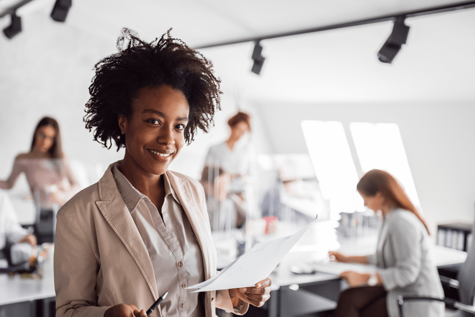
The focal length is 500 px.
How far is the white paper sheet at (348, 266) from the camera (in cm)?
276.4
